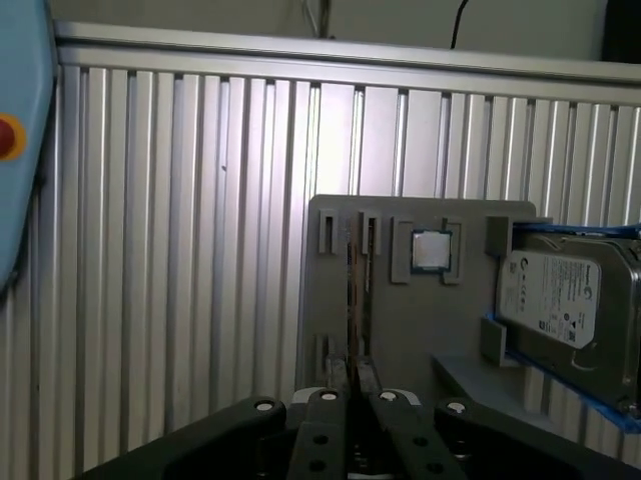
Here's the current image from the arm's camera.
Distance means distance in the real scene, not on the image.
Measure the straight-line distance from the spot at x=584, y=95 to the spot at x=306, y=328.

It comes to 32.6 centimetres.

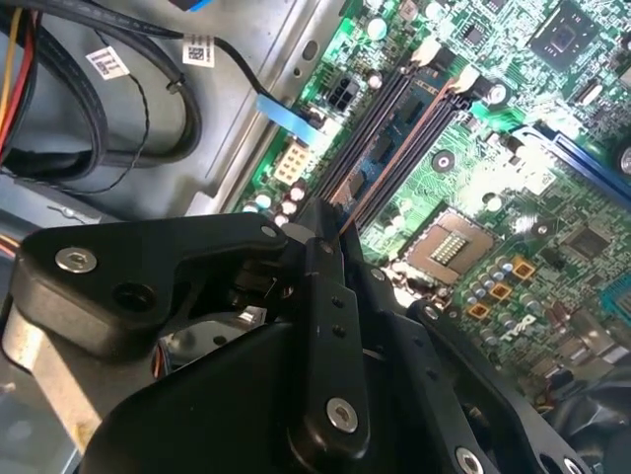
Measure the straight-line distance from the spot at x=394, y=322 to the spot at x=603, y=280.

It comes to 21.5 centimetres.

